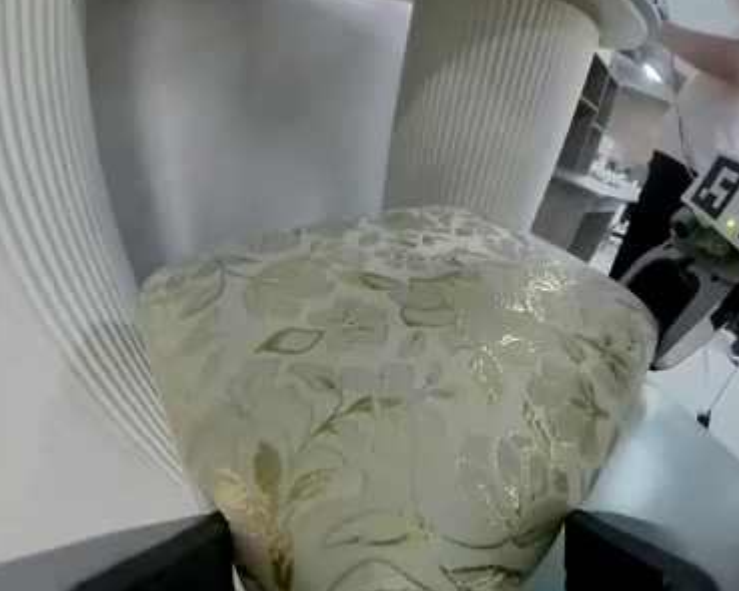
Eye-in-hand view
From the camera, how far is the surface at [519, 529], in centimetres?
About 5.9 cm

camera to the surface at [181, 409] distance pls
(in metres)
About 0.093 m

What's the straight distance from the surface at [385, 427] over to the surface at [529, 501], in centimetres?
About 4.8 cm

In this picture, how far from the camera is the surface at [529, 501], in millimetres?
About 64 mm

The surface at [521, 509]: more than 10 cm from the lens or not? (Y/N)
N

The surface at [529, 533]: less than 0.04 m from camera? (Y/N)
N

